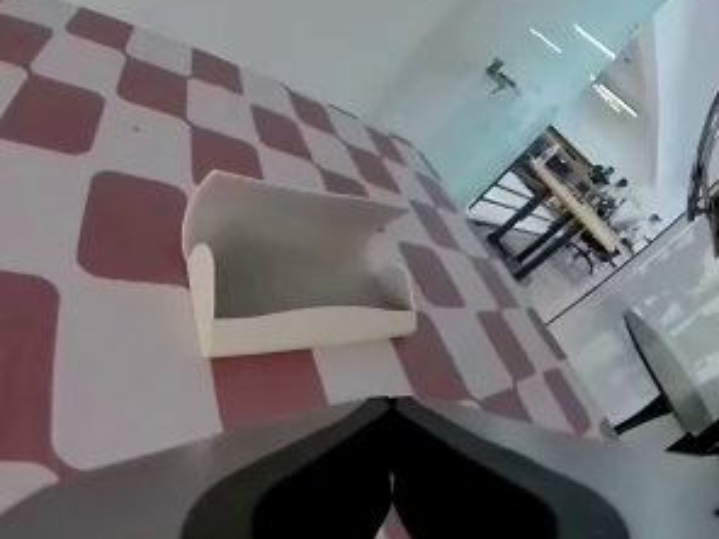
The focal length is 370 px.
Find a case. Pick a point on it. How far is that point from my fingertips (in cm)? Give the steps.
Where the fingertips would meet: at (412, 386), depth ~ 11.0 cm
Case: at (292, 261), depth ~ 25.6 cm
Ahead = object depth - fingertip depth = 25.6 - 11.0 = 14.6 cm
Right of the fingertips ~ -7.6 cm
Down from the fingertips ~ -2.3 cm
Total distance = sqrt(ahead**2 + right**2 + down**2) = sqrt(14.6**2 + (-7.6)**2 + (-2.3)**2) = 16.6 cm
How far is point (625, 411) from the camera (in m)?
1.684
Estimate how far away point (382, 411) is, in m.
0.097
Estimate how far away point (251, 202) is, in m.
0.218
